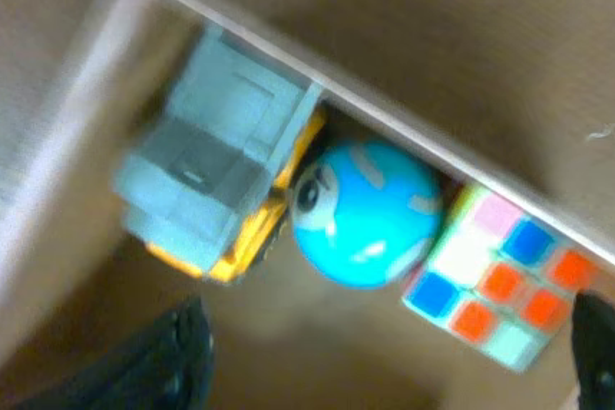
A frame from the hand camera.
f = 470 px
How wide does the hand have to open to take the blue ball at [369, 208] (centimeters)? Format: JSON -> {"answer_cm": 5.6}
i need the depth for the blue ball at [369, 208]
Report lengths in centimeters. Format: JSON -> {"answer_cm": 17.2}
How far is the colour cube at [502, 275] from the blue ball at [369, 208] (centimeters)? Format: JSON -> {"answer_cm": 5.9}
